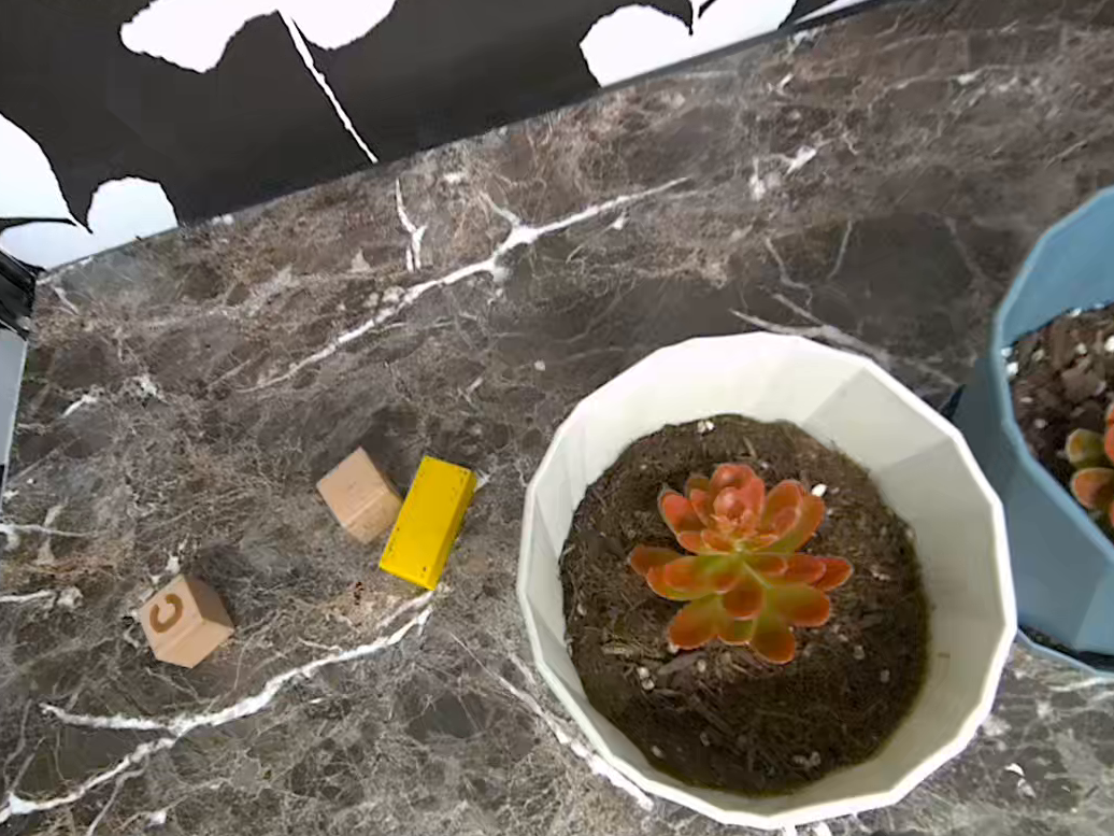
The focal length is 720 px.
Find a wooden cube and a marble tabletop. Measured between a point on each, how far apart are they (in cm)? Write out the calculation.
Wooden cube: at (181, 621), depth ≈ 35.8 cm
Marble tabletop: at (336, 751), depth ≈ 34.6 cm
Gap in the image plane ≈ 9.7 cm
Depth gap = 35.8 - 34.6 = 1.2 cm
Total distance = sqrt(gap in the image plane^2 + depth gap^2) = sqrt(9.7^2 + 1.2^2) = 9.8 cm
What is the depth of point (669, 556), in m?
0.249
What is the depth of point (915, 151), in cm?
38.9
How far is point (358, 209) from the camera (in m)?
0.473
